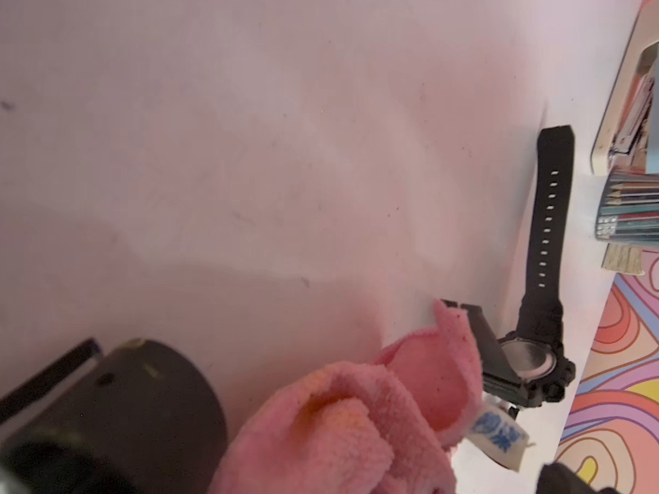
Q: To line up with the chunky black watch, should the gripper sidestep left or right? Answer in JSON.
A: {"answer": "right"}
Q: hey, in this photo is the cloth at (333, 481) on the left or right side of the chunky black watch? Answer in JSON.
A: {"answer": "left"}
Q: i'm wondering: would 20 cm forward take the fingertips past the chunky black watch? Answer in JSON.
A: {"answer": true}
